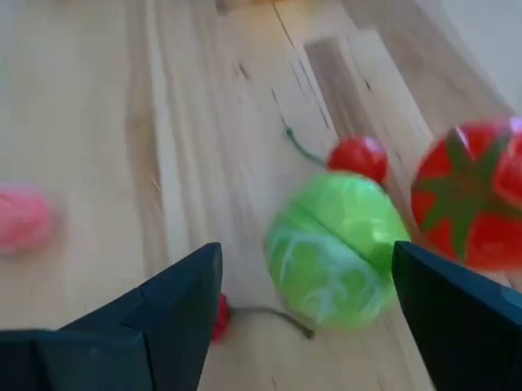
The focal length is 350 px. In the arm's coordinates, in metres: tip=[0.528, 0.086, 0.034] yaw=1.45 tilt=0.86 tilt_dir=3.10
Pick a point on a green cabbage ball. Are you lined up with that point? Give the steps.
Green cabbage ball: at (338, 249)
Going straight down, the gripper lands at: (311, 259)
Error right in the image ≈ 0.009 m
Error up in the image ≈ 0.002 m
Image right, in the arm's axes = (cos(yaw), sin(yaw)) = (cos(1.45), sin(1.45)) = (0.121, 0.993)
Image up, in the arm's axes = (-sin(yaw), cos(yaw)) = (-0.993, 0.121)
Move = error right * image right + error up * image up = 0.009 * (0.121, 0.993) + 0.002 * (-0.993, 0.121) = (-0.001, 0.009) m
New position = tip + move = (0.528, 0.086) + (-0.001, 0.009) = (0.527, 0.095) m
Length of the move = sqrt((-0.001)^2 + 0.009^2) = 0.009 m
Lined up (within 0.02 m)? 0.009 < 0.02, so yes
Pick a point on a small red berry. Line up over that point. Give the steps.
Small red berry: at (357, 155)
Going straight down, the gripper lands at: (311, 259)
Error right in the image ≈ 0.021 m
Error up in the image ≈ 0.047 m
Image right, in the arm's axes = (cos(yaw), sin(yaw)) = (cos(1.45), sin(1.45)) = (0.121, 0.993)
Image up, in the arm's axes = (-sin(yaw), cos(yaw)) = (-0.993, 0.121)
Move = error right * image right + error up * image up = 0.021 * (0.121, 0.993) + 0.047 * (-0.993, 0.121) = (-0.044, 0.027) m
New position = tip + move = (0.528, 0.086) + (-0.044, 0.027) = (0.484, 0.113) m
Length of the move = sqrt((-0.044)^2 + 0.027^2) = 0.052 m
Lined up already (within 0.02 m)? 0.052 >= 0.02, so no
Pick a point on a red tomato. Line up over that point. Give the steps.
Red tomato: at (500, 196)
Going straight down, the gripper lands at: (311, 259)
Error right in the image ≈ 0.059 m
Error up in the image ≈ 0.015 m
Image right, in the arm's axes = (cos(yaw), sin(yaw)) = (cos(1.45), sin(1.45)) = (0.121, 0.993)
Image up, in the arm's axes = (-sin(yaw), cos(yaw)) = (-0.993, 0.121)
Move = error right * image right + error up * image up = 0.059 * (0.121, 0.993) + 0.015 * (-0.993, 0.121) = (-0.008, 0.060) m
New position = tip + move = (0.528, 0.086) + (-0.008, 0.060) = (0.520, 0.146) m
Length of the move = sqrt((-0.008)^2 + 0.060^2) = 0.061 m
Lined up already (within 0.02 m)? 0.061 >= 0.02, so no
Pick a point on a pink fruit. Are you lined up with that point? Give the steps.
Pink fruit: at (8, 217)
Going straight down, the gripper lands at: (311, 259)
Error right in the image ≈ -0.119 m
Error up in the image ≈ 0.022 m
Image right, in the arm's axes = (cos(yaw), sin(yaw)) = (cos(1.45), sin(1.45)) = (0.121, 0.993)
Image up, in the arm's axes = (-sin(yaw), cos(yaw)) = (-0.993, 0.121)
Move = error right * image right + error up * image up = -0.119 * (0.121, 0.993) + 0.022 * (-0.993, 0.121) = (-0.036, -0.116) m
New position = tip + move = (0.528, 0.086) + (-0.036, -0.116) = (0.492, -0.030) m
Length of the move = sqrt((-0.036)^2 + (-0.116)^2) = 0.121 m
Lined up (within 0.02 m)? 0.121 >= 0.02, so no
